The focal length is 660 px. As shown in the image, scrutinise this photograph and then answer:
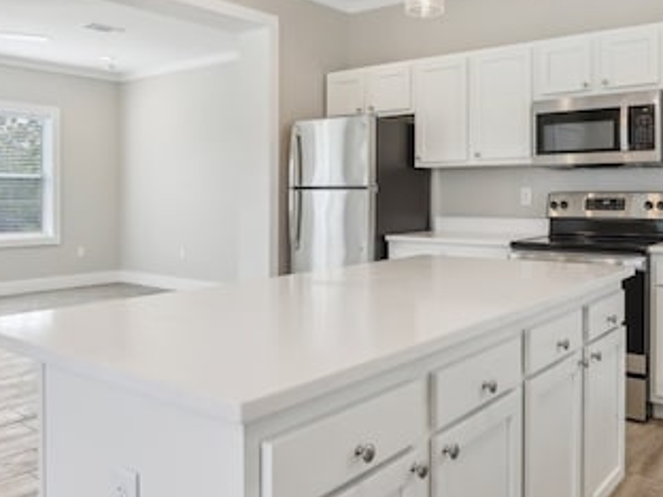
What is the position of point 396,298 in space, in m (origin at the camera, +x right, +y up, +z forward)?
(0.19, -0.14, 1.88)

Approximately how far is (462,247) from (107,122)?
6.05 meters

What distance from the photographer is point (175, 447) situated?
1165 millimetres

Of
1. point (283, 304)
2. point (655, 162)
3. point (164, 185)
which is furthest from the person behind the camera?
point (164, 185)

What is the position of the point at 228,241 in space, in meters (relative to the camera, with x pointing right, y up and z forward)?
(-1.13, 0.10, 7.47)

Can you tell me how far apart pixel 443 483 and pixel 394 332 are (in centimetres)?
36

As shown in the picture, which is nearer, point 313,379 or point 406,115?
point 313,379

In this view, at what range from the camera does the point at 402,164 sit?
4509mm

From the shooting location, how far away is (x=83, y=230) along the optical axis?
851 cm

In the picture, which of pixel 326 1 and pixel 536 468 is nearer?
pixel 536 468

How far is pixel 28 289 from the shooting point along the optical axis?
7.99 m

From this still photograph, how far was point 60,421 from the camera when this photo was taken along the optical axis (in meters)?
1.45

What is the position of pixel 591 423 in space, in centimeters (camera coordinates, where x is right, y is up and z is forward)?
(88, -59, 222)

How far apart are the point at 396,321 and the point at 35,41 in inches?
252

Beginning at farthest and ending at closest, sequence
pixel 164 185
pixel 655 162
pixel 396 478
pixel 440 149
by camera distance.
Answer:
pixel 164 185
pixel 440 149
pixel 655 162
pixel 396 478

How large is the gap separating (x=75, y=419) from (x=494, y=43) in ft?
12.9

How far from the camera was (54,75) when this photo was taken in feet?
26.2

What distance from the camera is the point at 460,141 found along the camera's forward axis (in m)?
4.35

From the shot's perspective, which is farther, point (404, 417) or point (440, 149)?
point (440, 149)

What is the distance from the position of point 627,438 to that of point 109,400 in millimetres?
2779

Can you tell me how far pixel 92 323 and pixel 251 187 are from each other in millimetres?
3333

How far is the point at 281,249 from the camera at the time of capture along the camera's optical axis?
478cm

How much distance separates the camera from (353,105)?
490cm
